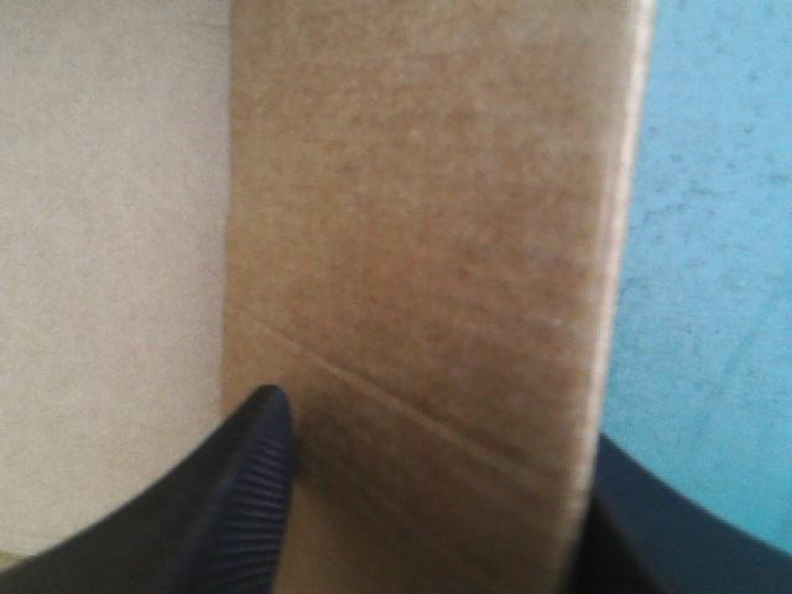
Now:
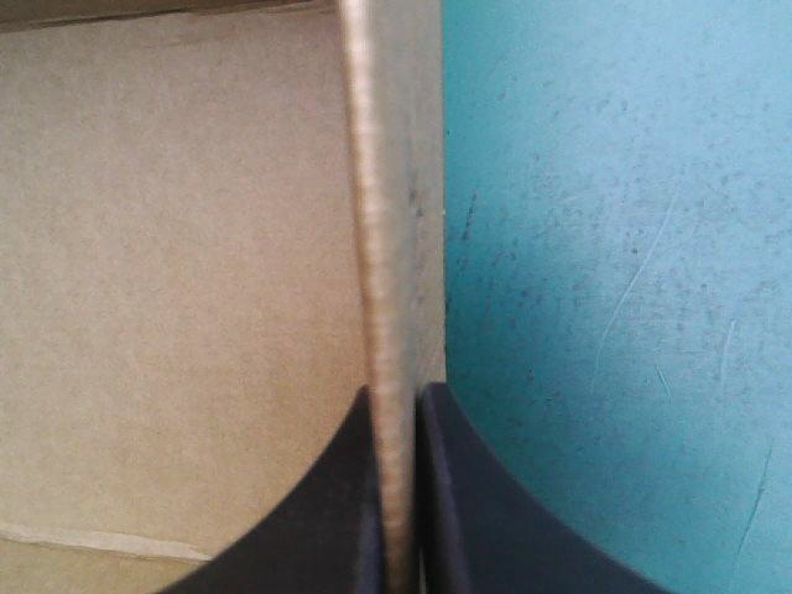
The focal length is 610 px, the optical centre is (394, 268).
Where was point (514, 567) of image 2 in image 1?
on the gripper
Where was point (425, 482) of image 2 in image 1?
on the gripper
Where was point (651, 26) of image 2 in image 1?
out of view
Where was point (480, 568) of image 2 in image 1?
on the gripper
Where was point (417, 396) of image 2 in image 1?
on the gripper
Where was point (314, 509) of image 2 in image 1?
on the gripper
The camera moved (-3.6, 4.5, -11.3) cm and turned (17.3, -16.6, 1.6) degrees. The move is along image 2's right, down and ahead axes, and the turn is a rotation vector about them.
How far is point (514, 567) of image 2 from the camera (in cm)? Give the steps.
Same point in image 1: it moves with the camera, so can't triangulate
Depth: about 6.4 cm
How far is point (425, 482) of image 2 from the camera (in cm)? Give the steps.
Same point in image 1: it moves with the camera, so can't triangulate
Depth: about 9.6 cm
